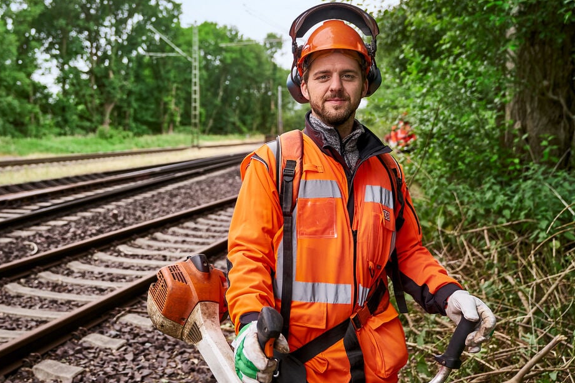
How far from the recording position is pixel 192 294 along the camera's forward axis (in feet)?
6.38

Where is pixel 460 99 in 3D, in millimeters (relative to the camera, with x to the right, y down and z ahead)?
(2253, -1206, 5640)

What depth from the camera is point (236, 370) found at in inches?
61.1

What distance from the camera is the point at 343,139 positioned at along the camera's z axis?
77.7 inches

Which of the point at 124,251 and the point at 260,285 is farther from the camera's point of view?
the point at 124,251

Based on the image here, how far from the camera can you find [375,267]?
1.80 metres

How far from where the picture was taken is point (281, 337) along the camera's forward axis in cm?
145

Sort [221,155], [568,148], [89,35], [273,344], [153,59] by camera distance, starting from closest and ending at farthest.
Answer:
[273,344], [568,148], [221,155], [89,35], [153,59]

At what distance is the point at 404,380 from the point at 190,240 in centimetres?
423

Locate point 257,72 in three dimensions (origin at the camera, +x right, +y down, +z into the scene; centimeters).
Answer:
(-466, -1838, 6665)

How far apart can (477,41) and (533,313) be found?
11.6 feet

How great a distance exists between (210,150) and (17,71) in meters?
17.3

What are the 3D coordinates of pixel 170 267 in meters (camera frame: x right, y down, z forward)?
(-0.54, 0.35, 1.99)

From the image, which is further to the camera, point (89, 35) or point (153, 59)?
point (153, 59)

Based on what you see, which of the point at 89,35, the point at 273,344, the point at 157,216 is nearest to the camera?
the point at 273,344

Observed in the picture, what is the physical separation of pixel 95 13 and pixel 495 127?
46.0m

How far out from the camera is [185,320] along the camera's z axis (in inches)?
77.3

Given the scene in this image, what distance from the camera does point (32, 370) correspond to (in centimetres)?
338

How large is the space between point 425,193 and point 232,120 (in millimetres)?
58293

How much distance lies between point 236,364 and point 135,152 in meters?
19.9

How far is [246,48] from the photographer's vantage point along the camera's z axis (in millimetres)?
63369

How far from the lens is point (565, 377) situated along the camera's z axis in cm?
285

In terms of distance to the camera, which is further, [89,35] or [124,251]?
[89,35]
